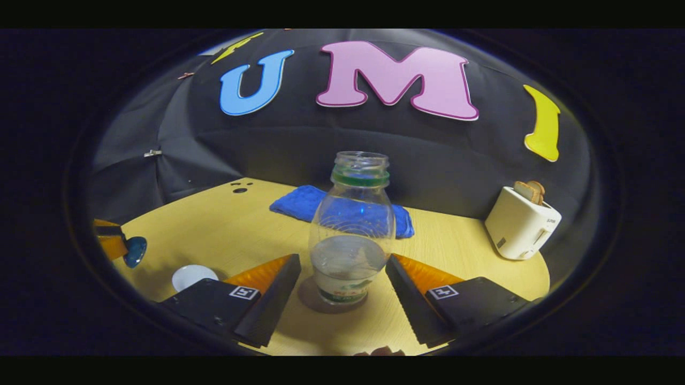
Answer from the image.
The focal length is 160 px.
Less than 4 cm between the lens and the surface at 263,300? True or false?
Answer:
false
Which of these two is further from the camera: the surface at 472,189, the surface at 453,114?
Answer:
the surface at 472,189
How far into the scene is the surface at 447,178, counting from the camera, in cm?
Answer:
33.3 cm
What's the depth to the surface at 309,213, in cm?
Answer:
34.4 cm
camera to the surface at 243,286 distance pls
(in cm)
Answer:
7.2 cm
